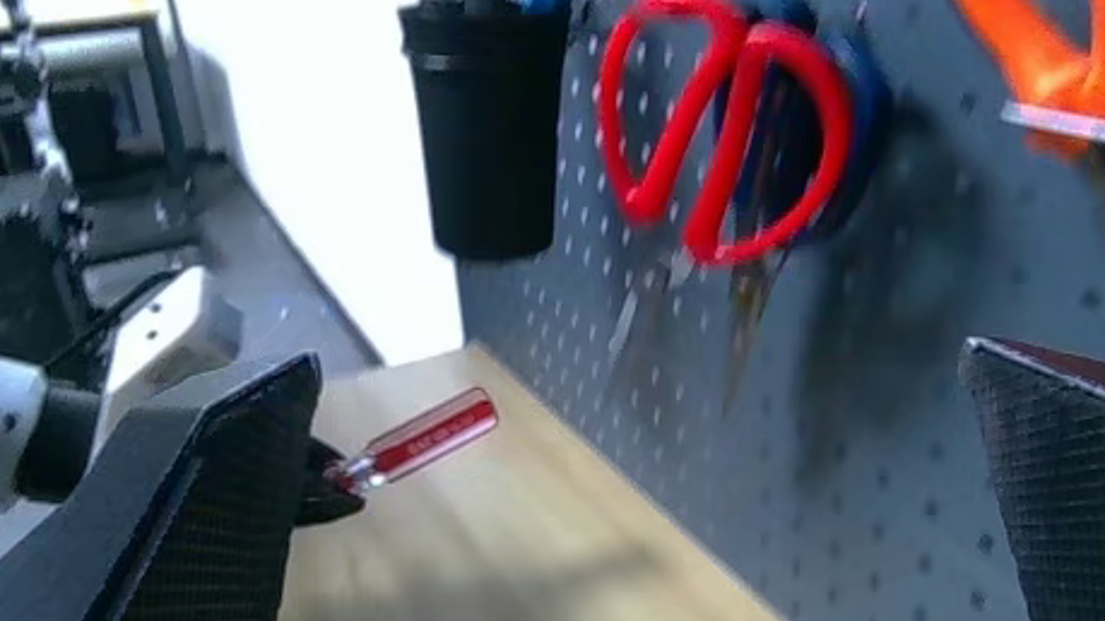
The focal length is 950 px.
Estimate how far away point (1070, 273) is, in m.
0.257
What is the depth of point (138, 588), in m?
0.062
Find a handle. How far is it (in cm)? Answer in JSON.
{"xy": [778, 44], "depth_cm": 29.9}
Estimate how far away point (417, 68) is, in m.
0.446
